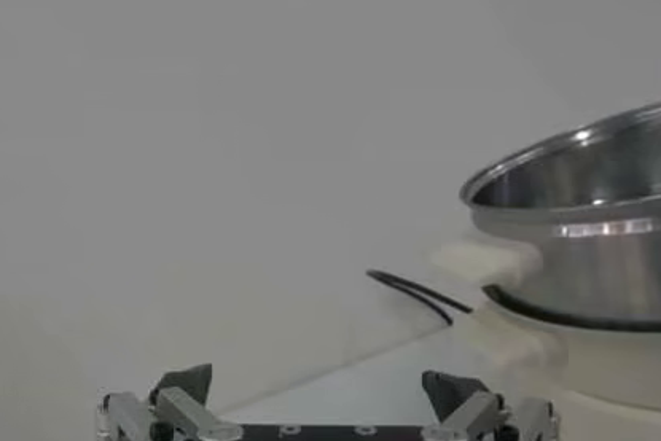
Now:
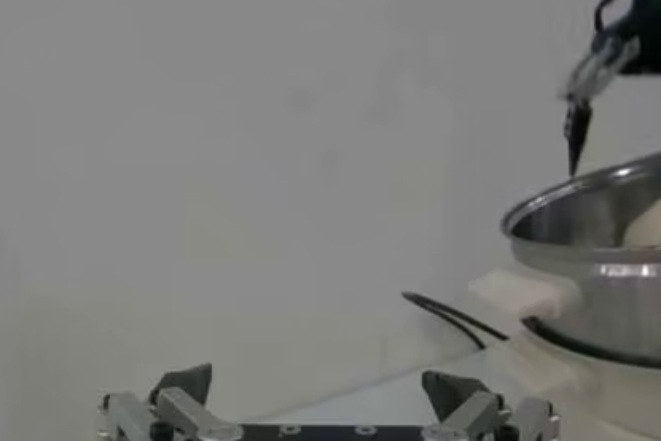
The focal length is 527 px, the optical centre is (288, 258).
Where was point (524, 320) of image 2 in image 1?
[486, 289]
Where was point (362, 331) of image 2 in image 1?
[328, 314]
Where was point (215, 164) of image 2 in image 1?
[165, 147]
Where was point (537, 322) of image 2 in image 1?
[499, 290]
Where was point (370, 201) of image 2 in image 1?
[329, 179]
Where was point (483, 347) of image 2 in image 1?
[450, 323]
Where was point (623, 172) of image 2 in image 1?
[582, 136]
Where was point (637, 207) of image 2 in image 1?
[597, 170]
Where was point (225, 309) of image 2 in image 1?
[184, 299]
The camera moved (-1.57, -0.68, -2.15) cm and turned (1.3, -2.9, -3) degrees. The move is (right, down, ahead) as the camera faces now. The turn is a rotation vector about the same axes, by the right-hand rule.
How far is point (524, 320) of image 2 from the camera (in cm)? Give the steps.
Same point in image 1: (486, 289)
Lens distortion: small
Corrected for the turn = (486, 289) rotated by (-1.3, 2.9, 3) degrees = (515, 313)
Parallax in x = 515 - 524 = -9 px, too small to triangulate
Depth ≈ 38.6 cm
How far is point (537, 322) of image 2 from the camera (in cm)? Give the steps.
Same point in image 1: (499, 290)
Lens distortion: small
Corrected for the turn = (499, 290) rotated by (-1.3, 2.9, 3) degrees = (529, 315)
Parallax in x = 529 - 537 = -8 px, too small to triangulate
Depth ≈ 37.5 cm
